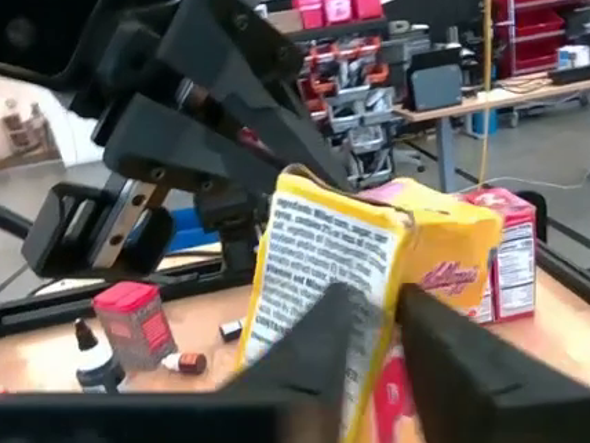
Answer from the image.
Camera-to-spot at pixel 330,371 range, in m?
0.064 m
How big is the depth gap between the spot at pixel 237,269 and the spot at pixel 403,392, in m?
0.520 m
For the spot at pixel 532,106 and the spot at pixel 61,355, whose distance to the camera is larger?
the spot at pixel 532,106
